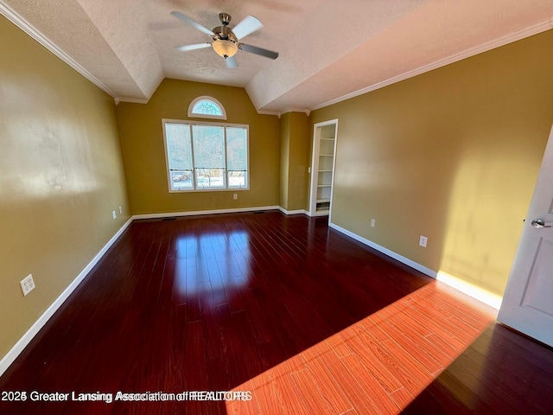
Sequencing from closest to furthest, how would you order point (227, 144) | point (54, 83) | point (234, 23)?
point (54, 83) → point (234, 23) → point (227, 144)

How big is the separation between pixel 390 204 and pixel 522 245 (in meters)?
1.40

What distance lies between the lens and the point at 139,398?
4.18 feet

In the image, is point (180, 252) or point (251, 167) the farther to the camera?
point (251, 167)

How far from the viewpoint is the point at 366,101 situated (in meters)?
3.34

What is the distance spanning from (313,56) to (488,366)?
3250 millimetres

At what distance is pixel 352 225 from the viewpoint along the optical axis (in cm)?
385

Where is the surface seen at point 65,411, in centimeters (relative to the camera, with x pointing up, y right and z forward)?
(-112, -117, 120)

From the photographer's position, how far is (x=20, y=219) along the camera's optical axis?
162 cm

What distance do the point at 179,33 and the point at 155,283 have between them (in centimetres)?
302

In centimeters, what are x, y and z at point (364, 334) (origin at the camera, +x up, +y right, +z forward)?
(-103, 71, 177)

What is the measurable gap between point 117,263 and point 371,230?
367cm

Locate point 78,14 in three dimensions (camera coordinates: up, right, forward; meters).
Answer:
(1.45, -1.49, 1.64)

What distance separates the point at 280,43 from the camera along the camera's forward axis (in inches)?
112

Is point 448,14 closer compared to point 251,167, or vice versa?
point 448,14

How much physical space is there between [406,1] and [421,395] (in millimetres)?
2611

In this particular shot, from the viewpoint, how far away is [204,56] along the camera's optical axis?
329 centimetres

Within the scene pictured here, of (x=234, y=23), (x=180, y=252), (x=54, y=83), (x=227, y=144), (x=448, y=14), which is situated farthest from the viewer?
(x=227, y=144)

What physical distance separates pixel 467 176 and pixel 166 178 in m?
4.96

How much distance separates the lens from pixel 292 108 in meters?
4.69

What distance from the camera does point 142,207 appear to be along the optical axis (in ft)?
15.3

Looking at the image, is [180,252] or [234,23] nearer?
[234,23]

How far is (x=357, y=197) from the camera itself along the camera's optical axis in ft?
12.1
